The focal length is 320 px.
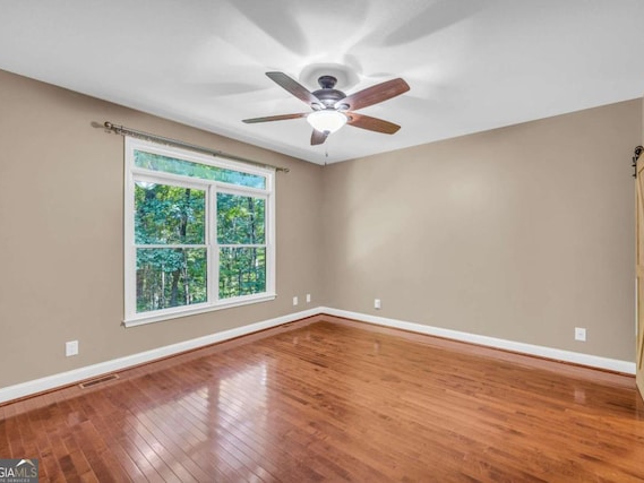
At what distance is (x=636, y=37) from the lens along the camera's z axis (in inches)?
79.8

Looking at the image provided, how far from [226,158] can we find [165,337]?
7.43 feet

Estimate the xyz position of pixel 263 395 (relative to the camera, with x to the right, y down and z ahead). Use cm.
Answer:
(-49, 129, 269)

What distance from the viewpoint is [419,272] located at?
4.41 meters

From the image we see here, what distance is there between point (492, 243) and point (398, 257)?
1272 mm

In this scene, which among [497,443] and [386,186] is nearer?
[497,443]

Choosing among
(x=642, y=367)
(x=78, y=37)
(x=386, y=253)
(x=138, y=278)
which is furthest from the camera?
(x=386, y=253)

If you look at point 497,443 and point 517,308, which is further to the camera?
point 517,308

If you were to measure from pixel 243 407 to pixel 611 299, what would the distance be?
3.53 meters

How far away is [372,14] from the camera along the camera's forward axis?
6.08 ft

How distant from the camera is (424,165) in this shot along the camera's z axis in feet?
14.3

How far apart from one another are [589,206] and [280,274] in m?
3.84

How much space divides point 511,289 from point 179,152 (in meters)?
4.11

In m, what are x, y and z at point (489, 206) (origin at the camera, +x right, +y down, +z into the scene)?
(2.02, -0.42, 3.79)

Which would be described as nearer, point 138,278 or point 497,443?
point 497,443

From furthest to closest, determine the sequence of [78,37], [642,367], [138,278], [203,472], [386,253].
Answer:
[386,253]
[138,278]
[642,367]
[78,37]
[203,472]

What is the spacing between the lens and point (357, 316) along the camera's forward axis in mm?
5087

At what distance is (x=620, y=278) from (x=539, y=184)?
3.85ft

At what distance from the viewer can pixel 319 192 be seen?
18.2 ft

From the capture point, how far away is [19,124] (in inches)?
105

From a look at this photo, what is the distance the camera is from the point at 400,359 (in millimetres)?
3476

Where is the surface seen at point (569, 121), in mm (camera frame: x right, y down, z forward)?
(2564, -1238, 3236)

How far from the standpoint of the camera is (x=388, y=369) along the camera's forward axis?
321 cm
